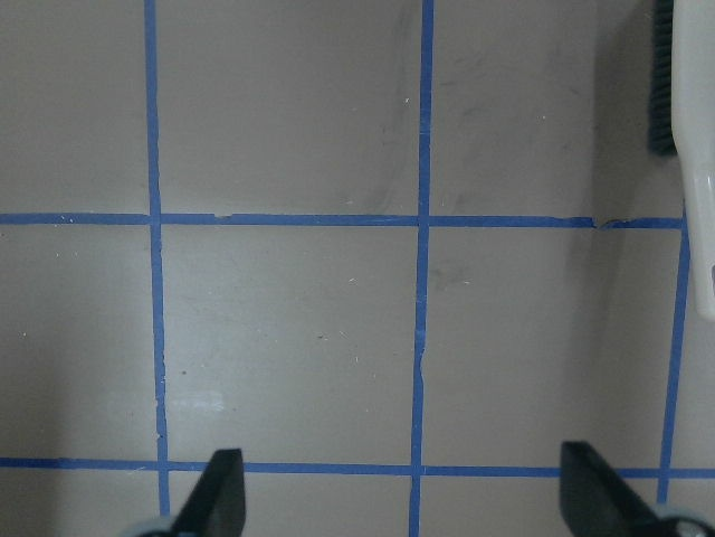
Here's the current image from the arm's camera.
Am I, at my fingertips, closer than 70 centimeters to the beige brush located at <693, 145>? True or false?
True

